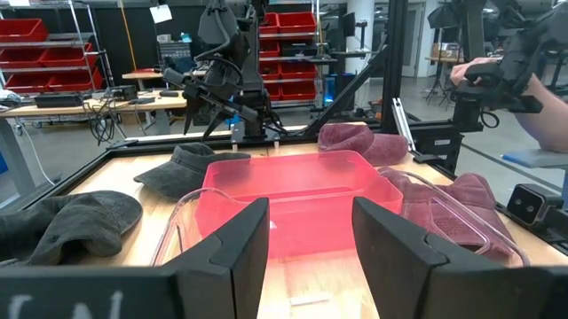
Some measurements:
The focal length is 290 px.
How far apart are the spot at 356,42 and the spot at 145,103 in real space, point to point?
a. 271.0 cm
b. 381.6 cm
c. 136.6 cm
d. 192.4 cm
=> a
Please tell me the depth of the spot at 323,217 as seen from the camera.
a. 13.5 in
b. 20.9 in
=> a
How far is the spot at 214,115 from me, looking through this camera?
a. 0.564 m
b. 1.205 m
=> a
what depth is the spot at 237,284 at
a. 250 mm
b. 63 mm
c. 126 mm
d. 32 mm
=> b
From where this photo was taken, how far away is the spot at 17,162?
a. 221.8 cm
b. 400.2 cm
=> a
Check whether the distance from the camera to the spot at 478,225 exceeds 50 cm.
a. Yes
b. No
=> b
